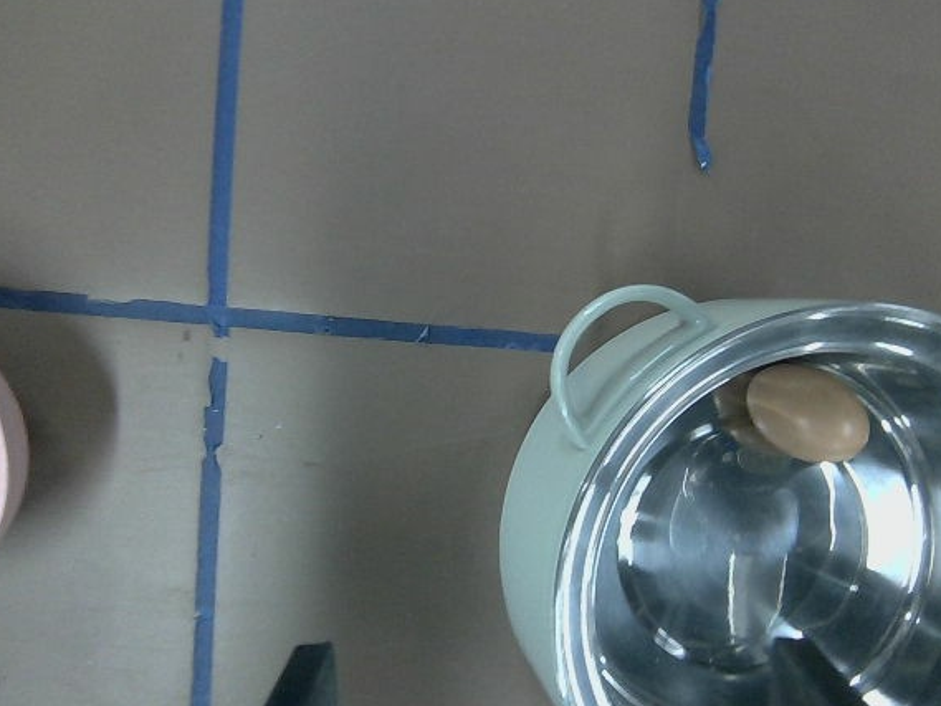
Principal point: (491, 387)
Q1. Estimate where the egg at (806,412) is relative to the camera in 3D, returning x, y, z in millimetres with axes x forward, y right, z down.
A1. 370, 152, 12

